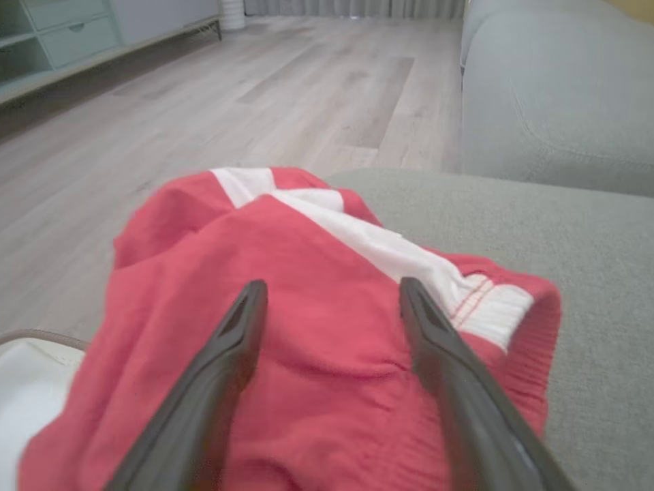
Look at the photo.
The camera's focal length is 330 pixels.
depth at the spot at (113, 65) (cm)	214.1
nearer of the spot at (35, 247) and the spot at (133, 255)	spot at (133, 255)
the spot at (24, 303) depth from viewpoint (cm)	70.5
